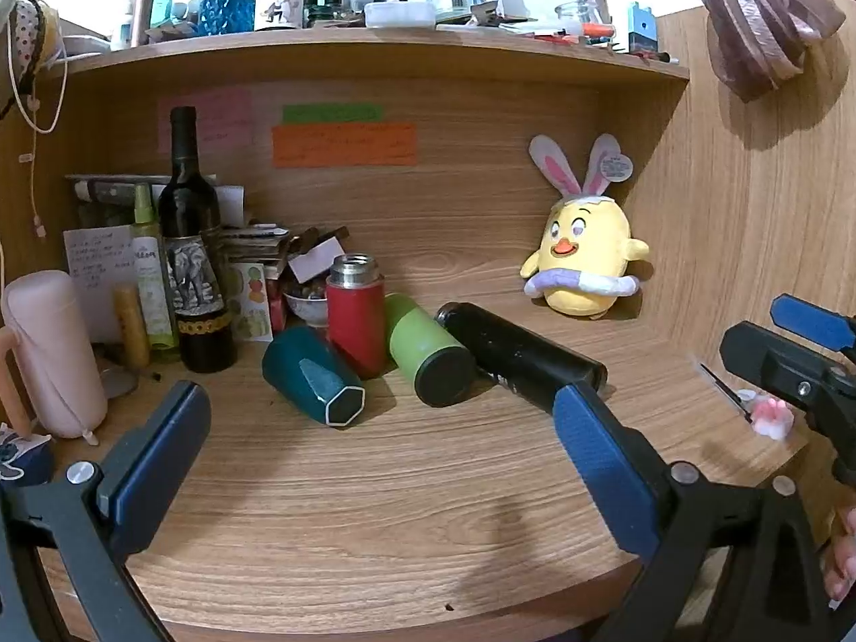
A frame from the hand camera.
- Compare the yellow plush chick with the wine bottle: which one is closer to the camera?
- the wine bottle
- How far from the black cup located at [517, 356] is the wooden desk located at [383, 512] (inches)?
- 7.7 in
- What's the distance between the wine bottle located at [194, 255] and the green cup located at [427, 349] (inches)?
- 10.0 in
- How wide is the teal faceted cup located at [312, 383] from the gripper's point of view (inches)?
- 2.5 in
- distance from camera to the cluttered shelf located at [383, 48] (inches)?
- 14.4 in
